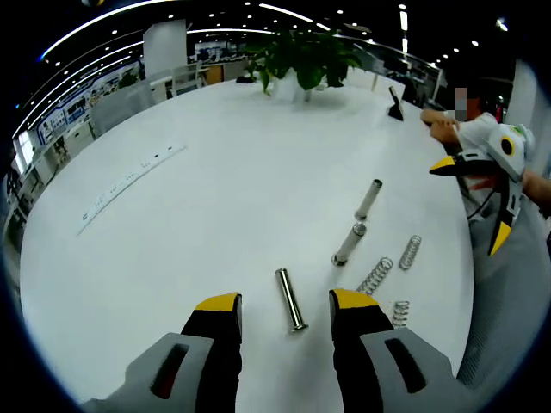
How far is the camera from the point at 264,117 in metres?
0.429

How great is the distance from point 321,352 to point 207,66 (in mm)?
4689

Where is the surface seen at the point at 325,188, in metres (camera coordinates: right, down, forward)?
(0.061, -0.030, 0.256)

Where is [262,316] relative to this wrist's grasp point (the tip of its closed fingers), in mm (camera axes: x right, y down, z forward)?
(-22, 36, 26)

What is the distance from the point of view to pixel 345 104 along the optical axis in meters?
0.603

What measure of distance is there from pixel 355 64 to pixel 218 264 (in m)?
0.622

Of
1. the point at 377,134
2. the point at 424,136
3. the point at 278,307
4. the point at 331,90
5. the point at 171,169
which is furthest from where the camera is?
the point at 331,90

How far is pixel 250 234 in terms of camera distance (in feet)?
0.651

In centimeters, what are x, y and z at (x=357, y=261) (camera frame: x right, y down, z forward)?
(8.1, 5.7, 18.2)

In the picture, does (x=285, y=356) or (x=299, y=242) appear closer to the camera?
(x=285, y=356)

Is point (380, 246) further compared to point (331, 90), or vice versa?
point (331, 90)

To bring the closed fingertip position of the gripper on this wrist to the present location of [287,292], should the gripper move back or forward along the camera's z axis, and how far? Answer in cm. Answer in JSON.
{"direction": "forward", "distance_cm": 3.4}

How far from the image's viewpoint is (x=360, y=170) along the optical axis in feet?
0.965

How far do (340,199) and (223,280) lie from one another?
18.0 centimetres

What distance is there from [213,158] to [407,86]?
518.0 centimetres

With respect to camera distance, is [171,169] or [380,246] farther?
[171,169]

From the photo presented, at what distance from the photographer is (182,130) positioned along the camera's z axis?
1.238 ft

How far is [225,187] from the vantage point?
24.7cm

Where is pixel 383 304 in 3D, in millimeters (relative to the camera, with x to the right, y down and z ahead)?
(103, 97, 149)

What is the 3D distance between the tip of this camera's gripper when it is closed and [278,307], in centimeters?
4.5

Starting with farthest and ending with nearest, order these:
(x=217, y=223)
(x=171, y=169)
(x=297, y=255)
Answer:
(x=171, y=169) → (x=217, y=223) → (x=297, y=255)

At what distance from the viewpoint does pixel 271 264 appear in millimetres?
177

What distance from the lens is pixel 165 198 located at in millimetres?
225

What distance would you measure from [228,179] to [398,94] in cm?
137.7

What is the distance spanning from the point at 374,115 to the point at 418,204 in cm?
47.0

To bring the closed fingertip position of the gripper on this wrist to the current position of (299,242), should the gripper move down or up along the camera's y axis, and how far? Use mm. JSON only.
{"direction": "up", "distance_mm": 23}

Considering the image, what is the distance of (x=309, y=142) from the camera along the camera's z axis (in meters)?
0.347
